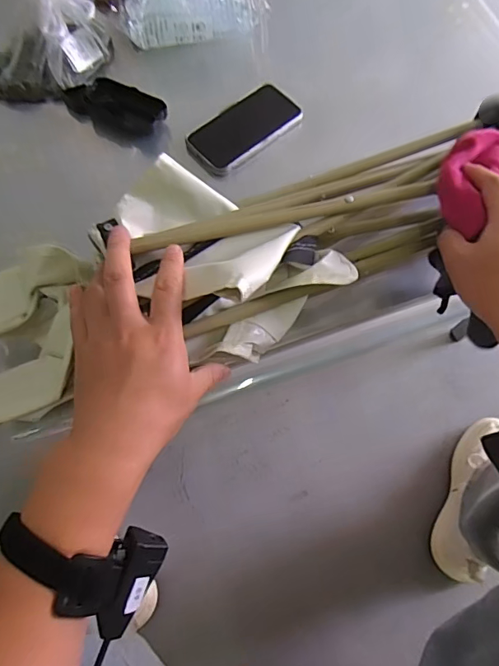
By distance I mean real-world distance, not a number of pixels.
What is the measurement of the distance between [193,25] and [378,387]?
70.2 centimetres

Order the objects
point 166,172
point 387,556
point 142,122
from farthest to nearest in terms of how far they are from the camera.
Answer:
point 387,556
point 142,122
point 166,172

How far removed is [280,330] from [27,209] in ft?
1.30

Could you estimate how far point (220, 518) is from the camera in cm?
87.5

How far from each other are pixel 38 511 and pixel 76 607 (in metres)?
0.07

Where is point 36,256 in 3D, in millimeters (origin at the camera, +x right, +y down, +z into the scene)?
(-199, -71, 437)

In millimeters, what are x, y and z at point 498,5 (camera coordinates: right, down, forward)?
(725, -953, 1363)

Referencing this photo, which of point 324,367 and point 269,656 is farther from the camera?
point 324,367

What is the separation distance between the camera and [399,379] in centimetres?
95.9

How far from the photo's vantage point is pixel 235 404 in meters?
0.93

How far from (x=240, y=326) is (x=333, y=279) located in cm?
9.6

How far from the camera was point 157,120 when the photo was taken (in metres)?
0.61

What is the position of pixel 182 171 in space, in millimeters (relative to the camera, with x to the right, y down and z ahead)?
(-66, -157, 457)

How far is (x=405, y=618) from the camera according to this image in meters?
0.85

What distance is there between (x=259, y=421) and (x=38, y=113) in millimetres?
642

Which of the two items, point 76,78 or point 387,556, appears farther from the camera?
point 387,556

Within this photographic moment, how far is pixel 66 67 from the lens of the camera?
2.021ft

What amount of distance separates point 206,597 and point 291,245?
0.68 meters

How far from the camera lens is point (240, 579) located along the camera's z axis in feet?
2.75

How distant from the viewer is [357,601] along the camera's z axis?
0.86m

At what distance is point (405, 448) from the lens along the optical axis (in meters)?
0.94

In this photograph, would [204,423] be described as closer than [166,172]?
No

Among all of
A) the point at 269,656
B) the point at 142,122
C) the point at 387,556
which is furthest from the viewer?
the point at 387,556
